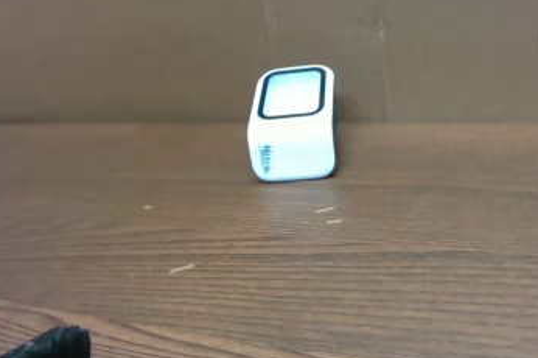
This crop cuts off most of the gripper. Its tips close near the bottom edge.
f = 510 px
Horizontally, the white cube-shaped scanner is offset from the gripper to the left.
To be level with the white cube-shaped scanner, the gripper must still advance 0.436 m.
